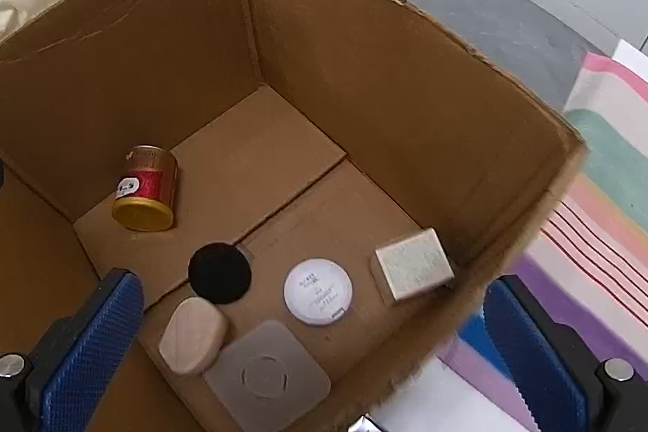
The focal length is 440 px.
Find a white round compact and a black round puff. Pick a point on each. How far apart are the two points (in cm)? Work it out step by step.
White round compact: at (318, 291), depth ≈ 34.7 cm
Black round puff: at (219, 270), depth ≈ 36.1 cm
Difference in the image plane ≈ 8.6 cm
Depth difference = 36.1 - 34.7 = 1.4 cm
Distance = √(difference in the image plane² + depth difference²) = √(8.6² + 1.4²) = 8.7 cm
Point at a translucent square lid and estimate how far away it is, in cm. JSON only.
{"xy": [267, 377], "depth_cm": 30.4}
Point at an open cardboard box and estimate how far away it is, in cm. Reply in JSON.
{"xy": [464, 105], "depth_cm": 24.7}
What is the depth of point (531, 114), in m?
0.20
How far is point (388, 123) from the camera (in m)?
0.33
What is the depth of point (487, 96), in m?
0.23
